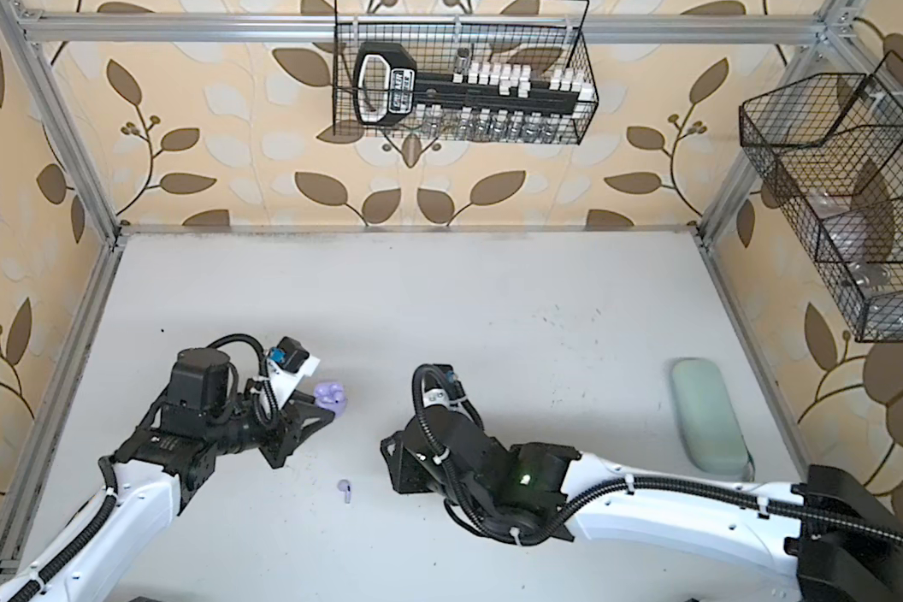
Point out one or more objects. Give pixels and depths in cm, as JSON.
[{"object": "purple round charging case", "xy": [330, 394], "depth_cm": 82.0}, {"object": "black socket holder rail", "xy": [506, 102], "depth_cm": 84.0}]
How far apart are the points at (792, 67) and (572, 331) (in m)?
0.53
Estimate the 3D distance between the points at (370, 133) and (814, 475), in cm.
85.6
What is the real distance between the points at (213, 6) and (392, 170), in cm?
40.5
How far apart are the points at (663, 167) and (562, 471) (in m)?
0.79
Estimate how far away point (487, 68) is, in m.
0.82
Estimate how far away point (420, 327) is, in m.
1.09
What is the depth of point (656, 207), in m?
1.22
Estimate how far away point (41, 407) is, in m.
1.04
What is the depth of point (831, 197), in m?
0.84
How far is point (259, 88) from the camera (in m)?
1.03
